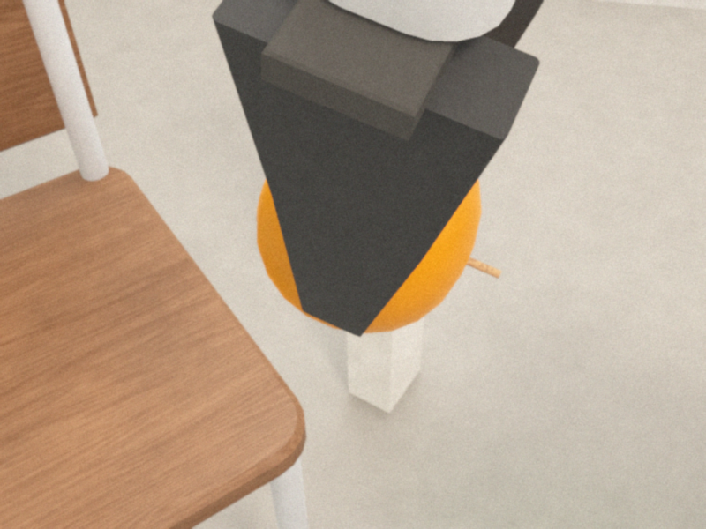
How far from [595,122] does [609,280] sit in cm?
44.6

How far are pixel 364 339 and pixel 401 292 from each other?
86.4cm

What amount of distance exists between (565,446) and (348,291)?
3.321ft

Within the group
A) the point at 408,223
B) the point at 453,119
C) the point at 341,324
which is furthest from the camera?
the point at 341,324

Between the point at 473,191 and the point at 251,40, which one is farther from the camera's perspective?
the point at 473,191

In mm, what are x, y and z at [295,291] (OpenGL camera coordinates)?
(-16, -7, -220)

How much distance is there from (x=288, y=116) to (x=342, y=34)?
2.6cm

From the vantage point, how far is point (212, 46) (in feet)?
6.108

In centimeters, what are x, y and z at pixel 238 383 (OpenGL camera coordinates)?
(-9.3, -9.6, -64.8)

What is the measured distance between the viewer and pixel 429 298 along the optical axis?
218 millimetres

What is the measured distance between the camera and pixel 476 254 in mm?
1385

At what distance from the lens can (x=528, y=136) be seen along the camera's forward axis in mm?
1612

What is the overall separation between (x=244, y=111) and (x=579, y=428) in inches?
43.20

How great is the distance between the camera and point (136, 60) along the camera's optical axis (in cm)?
182.4

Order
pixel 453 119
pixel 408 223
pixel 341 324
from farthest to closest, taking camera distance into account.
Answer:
pixel 341 324
pixel 408 223
pixel 453 119

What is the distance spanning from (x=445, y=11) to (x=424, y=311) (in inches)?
5.18

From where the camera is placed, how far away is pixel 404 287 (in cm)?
21.0

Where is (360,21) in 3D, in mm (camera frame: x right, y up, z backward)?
(1, 32, -106)

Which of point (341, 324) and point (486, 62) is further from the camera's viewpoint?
point (341, 324)

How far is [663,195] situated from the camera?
1.484 metres

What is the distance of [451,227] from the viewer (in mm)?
211

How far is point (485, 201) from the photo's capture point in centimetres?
147.8
